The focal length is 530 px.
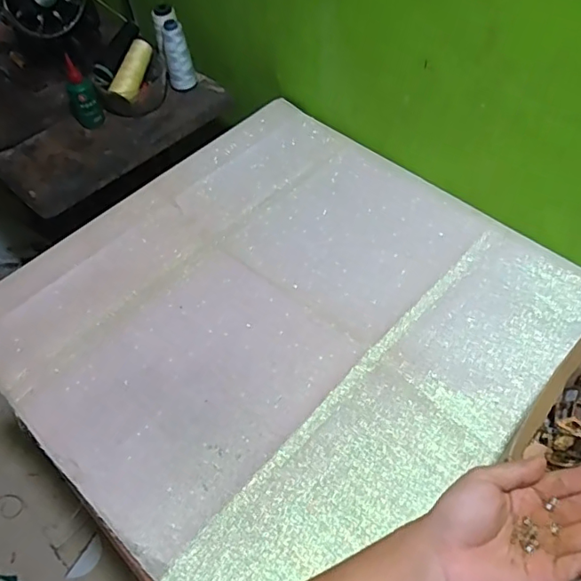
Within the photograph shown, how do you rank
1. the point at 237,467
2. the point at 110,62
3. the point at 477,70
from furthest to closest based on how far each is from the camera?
the point at 110,62 → the point at 477,70 → the point at 237,467

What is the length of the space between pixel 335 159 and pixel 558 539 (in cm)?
61.1

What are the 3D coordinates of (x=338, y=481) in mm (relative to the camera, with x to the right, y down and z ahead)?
(49, 196, 541)

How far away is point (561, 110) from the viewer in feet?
1.858

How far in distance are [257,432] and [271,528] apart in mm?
99

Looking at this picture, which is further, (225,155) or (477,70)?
(225,155)

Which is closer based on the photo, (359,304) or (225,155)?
(359,304)

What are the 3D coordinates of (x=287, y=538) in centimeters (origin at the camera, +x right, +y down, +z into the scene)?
(-0.3, 24.1, 51.3)

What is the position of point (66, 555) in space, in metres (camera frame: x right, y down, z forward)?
(-0.515, 0.609, 1.216)

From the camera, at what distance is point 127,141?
35.19 inches

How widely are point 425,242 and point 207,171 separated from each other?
34.4cm

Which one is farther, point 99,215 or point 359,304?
point 99,215

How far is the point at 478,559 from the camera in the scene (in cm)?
32.7

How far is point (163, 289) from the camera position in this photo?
69.7cm

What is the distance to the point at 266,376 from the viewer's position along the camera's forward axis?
613 millimetres

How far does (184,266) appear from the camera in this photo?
2.350 feet

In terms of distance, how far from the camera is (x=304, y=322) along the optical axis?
2.134 feet

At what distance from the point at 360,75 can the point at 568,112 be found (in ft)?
1.014

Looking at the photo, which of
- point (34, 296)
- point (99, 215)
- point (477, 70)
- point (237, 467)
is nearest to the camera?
point (237, 467)

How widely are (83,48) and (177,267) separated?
536mm

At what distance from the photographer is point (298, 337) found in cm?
63.8

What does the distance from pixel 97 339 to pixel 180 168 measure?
300 millimetres

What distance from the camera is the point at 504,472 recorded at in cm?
35.1
